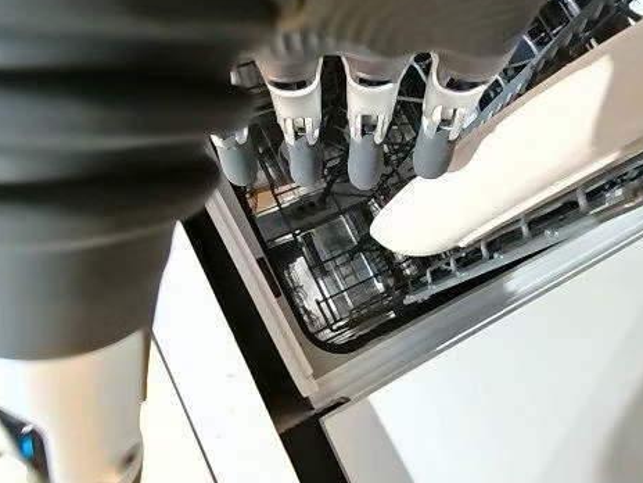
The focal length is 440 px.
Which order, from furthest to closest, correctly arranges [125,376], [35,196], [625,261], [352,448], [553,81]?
[625,261] > [352,448] > [553,81] > [125,376] > [35,196]

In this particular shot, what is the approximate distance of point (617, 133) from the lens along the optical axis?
0.140 metres

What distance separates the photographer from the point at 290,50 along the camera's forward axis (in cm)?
7.6

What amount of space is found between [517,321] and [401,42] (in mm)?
262

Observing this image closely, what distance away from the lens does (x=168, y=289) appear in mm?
230

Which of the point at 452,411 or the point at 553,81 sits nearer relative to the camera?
the point at 553,81

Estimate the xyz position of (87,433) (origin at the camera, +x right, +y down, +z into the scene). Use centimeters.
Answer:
(-4.3, 3.5, 7.6)

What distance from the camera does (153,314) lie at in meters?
0.074

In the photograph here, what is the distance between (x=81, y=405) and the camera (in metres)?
0.071

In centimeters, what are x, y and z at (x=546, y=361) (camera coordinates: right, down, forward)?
(15.0, 8.1, 29.4)

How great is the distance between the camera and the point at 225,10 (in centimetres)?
5.5

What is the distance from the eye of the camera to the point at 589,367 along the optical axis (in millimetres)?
301

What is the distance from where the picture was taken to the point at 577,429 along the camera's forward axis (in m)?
0.283

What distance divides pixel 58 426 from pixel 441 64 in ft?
0.355

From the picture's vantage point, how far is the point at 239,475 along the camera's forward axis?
0.686 feet

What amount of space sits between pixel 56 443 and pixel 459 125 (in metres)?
0.126

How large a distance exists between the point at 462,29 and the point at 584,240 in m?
0.349

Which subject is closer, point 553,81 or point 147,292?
point 147,292

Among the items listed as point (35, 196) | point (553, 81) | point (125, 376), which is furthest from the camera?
point (553, 81)

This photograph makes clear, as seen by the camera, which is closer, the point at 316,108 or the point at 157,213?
the point at 157,213

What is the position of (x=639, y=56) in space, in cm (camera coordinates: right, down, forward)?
(8.6, -4.9, 13.0)

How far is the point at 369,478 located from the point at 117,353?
215mm

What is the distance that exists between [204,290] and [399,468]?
0.498ft
